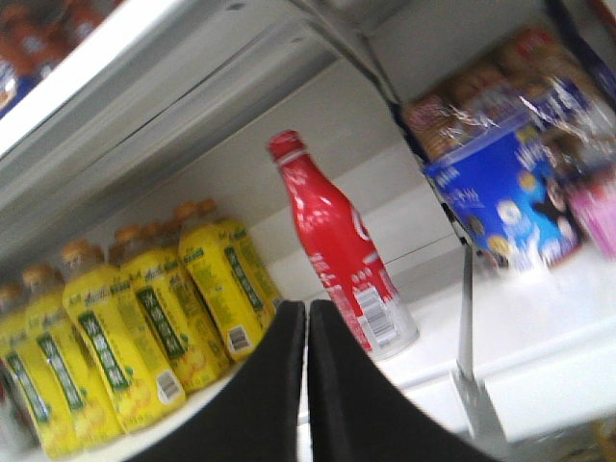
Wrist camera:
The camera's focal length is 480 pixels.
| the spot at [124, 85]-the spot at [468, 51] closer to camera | The spot at [124, 85] |
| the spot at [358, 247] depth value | 0.36m |
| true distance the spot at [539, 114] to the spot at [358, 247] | 0.22m |
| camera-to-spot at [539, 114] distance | 0.43m |
